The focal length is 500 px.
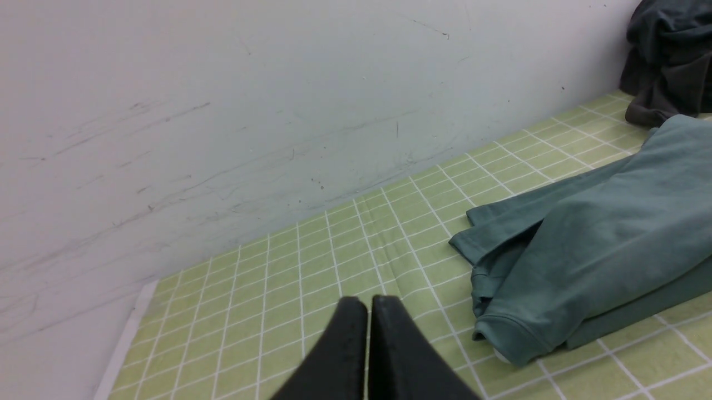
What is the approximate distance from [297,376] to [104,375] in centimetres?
61.2

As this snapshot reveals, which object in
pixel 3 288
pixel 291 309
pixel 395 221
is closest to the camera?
pixel 291 309

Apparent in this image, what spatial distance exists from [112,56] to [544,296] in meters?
0.576

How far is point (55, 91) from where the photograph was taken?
642 millimetres

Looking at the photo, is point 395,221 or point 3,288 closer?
point 395,221

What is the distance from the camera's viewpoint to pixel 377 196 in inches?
29.61

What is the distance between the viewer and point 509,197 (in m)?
0.608

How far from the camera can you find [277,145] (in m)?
0.724

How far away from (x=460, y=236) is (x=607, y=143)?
243 millimetres

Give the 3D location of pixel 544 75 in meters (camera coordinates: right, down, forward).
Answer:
(0.275, -0.194, 0.747)

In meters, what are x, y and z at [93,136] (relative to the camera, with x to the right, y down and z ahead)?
(-0.356, -0.094, 0.676)

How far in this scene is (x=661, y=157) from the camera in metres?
0.487

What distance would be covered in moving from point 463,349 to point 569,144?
0.375 meters

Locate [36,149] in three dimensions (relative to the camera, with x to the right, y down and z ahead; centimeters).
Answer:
(-42.8, -7.7, 67.0)

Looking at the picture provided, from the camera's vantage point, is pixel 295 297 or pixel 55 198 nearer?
pixel 295 297

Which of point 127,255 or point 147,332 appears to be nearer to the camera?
point 147,332

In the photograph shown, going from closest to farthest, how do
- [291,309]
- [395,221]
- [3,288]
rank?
[291,309]
[395,221]
[3,288]

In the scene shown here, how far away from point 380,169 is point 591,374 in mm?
464

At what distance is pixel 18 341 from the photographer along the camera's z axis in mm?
768

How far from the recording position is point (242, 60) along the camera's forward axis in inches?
26.08

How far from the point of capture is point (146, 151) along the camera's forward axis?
69.7 centimetres

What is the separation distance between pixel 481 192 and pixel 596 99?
11.12 inches

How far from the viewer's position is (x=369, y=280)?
0.566 meters
